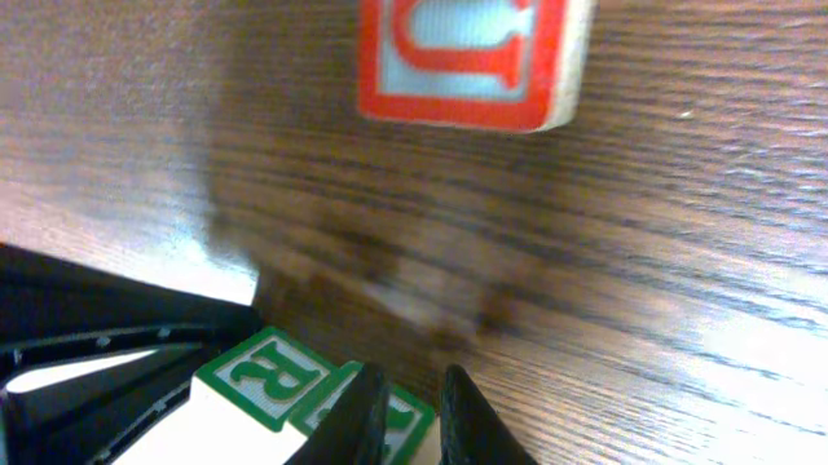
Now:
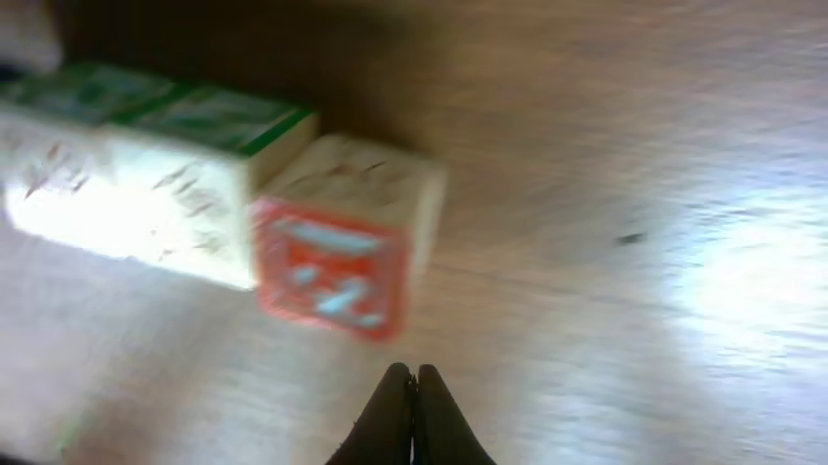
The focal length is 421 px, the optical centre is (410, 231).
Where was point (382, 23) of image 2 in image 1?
[461, 359]
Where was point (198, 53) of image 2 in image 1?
[322, 337]
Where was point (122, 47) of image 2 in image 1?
[270, 318]
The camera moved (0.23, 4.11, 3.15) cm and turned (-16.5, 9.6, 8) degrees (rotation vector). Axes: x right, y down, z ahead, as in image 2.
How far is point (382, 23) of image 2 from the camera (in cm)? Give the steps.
Same point in image 1: (461, 359)
Lens distortion: small
Corrected for the turn = (461, 359) rotated by (16.5, -9.6, -8) degrees = (397, 231)
Shift in y = 231 − 23 = 208 px
Pixels from centre = 231 − 231 = 0 px
Depth = (focal length × move down − pixels from centre × move ahead) ÷ shift = (421 × 4.11 − 0 × 3.15) ÷ 208 = (1730.31 − 0) ÷ 208 = 1730.31 ÷ 208 = 8.3 cm
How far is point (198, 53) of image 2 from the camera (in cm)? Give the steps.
Same point in image 1: (322, 337)
Lens distortion: small
Corrected for the turn = (322, 337) rotated by (16.5, -9.6, -8) degrees = (257, 232)
Shift in y = 232 − 53 = 179 px
Pixels from centre = 232 − 231 = 1 px
Depth = (focal length × move down − pixels from centre × move ahead) ÷ shift = (421 × 4.11 − 1 × 3.15) ÷ 179 = (1730.31 − 3.15) ÷ 179 = 1727.16 ÷ 179 = 9.6 cm
